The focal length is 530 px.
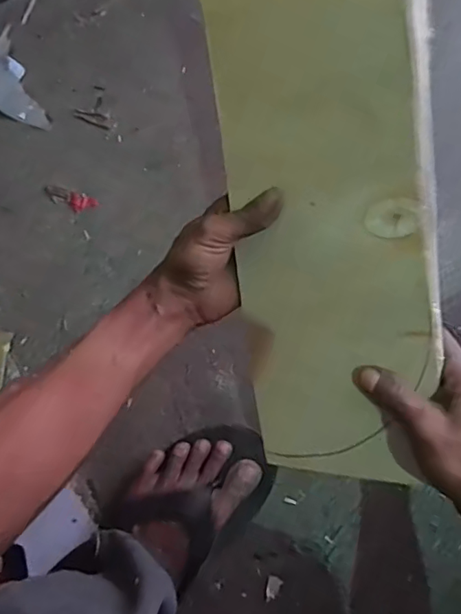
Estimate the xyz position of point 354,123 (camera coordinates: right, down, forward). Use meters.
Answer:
(0.085, -0.128, 0.348)

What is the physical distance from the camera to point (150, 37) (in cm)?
65.5

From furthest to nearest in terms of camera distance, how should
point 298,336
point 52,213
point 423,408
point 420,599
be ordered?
point 52,213 > point 420,599 > point 298,336 > point 423,408

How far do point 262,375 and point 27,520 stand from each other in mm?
193

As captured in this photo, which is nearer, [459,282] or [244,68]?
[244,68]

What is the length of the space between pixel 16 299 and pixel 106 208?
0.144 meters

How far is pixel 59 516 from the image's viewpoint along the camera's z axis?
22.95 inches

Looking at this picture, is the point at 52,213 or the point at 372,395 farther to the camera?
the point at 52,213

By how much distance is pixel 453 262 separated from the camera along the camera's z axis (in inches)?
23.38

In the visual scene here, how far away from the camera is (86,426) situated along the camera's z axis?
394 millimetres

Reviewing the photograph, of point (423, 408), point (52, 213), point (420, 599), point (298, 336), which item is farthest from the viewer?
point (52, 213)

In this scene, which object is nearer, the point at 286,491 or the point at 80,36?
the point at 286,491

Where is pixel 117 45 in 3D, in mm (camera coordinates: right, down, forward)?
(-141, -332, 663)

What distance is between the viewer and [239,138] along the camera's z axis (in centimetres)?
40.1

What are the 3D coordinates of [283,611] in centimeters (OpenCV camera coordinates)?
(5.8, 31.4, 57.3)

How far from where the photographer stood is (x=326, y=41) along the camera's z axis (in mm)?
339

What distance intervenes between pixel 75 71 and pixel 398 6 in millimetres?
476

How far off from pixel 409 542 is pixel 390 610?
0.068 m

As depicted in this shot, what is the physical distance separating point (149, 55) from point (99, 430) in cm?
47.2

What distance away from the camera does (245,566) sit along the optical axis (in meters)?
0.580

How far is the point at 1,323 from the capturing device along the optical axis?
24.93 inches

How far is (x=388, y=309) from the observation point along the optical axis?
1.227ft

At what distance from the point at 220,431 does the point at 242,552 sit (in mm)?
127
